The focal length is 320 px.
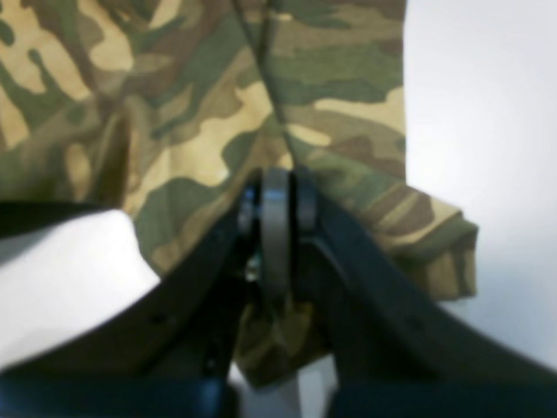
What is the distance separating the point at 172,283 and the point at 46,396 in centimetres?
3.2

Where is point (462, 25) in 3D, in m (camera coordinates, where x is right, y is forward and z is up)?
(0.074, 0.125, 0.073)

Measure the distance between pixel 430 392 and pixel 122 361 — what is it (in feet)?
0.143

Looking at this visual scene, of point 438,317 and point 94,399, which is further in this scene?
point 438,317

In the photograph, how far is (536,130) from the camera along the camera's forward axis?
0.121 m

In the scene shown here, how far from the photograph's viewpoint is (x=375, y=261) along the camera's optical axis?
0.073 metres

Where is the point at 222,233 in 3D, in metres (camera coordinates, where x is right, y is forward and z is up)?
(-0.015, 0.086, -0.007)

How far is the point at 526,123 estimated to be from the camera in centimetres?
12.1

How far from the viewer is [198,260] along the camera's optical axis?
75 millimetres

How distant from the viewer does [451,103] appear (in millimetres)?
123

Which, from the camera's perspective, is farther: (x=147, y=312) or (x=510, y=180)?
(x=510, y=180)

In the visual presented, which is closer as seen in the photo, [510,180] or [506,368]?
[506,368]

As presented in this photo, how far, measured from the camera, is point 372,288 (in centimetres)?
6.5

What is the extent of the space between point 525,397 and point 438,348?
14 mm

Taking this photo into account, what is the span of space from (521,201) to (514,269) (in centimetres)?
2.6

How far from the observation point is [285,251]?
0.300 feet

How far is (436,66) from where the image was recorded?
0.125m

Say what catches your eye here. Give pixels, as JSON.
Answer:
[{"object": "t-shirt", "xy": [202, 146]}]
